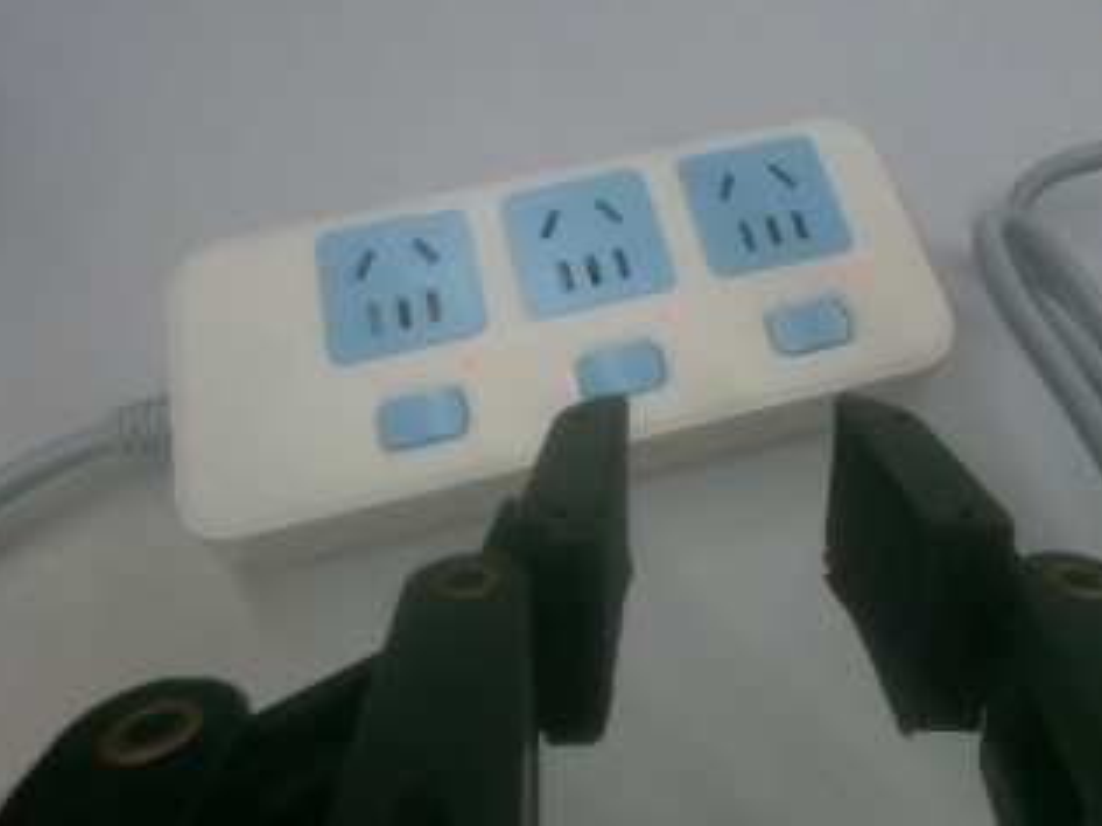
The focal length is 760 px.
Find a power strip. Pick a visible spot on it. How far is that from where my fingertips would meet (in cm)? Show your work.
Where the fingertips would meet: at (723, 464), depth ≈ 11.2 cm
Power strip: at (697, 278), depth ≈ 16.9 cm
Ahead = object depth - fingertip depth = 16.9 - 11.2 = 5.7 cm
Right of the fingertips ≈ -0.1 cm
Down from the fingertips ≈ -3.7 cm
Distance = √(ahead² + right² + down²) = √(5.7² + (-0.1)² + (-3.7)²) = 6.8 cm
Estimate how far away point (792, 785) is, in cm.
15.9
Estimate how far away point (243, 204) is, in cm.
20.8
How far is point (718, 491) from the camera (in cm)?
18.1
